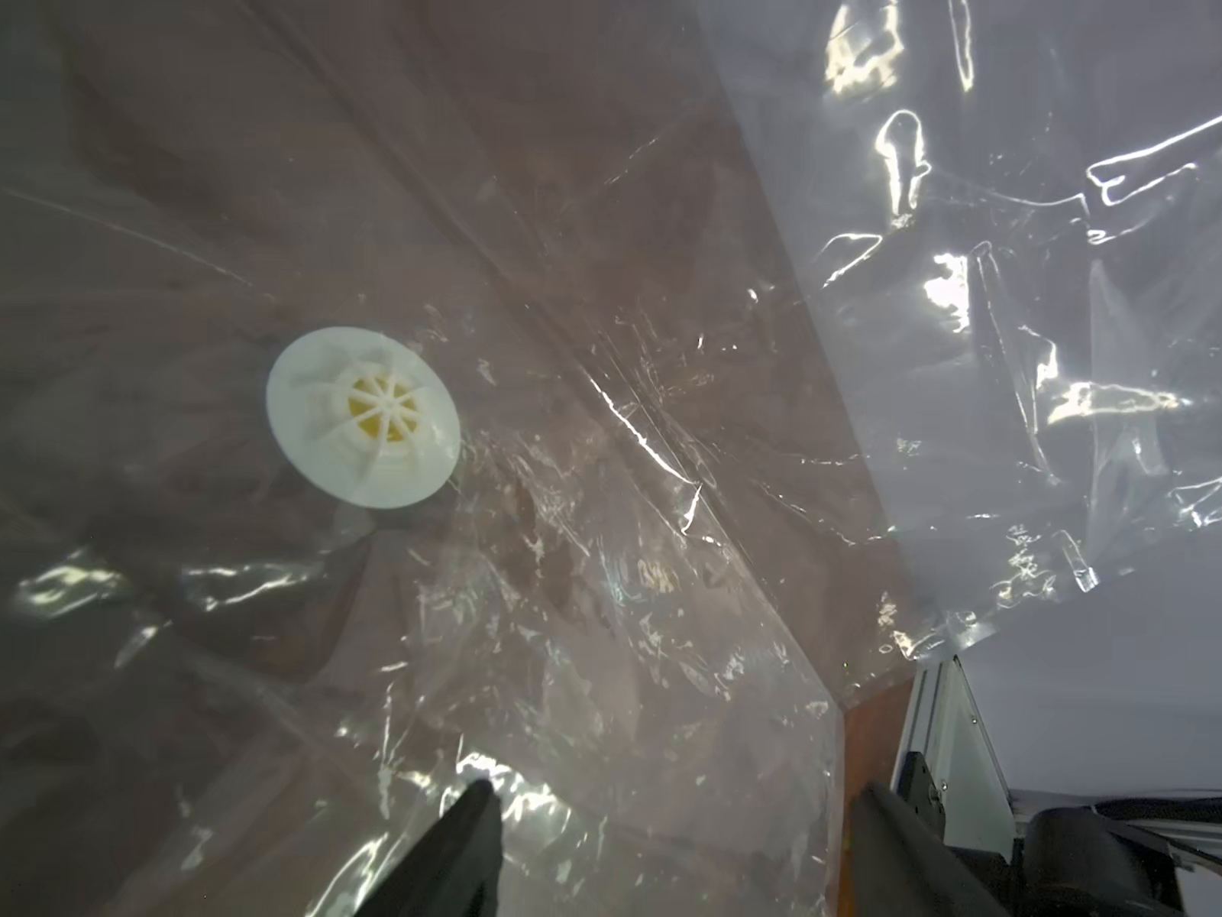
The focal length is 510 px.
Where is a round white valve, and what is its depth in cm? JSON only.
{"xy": [363, 415], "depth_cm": 15.3}
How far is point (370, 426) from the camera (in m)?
0.154
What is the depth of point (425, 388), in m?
0.169
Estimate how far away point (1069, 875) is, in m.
0.284
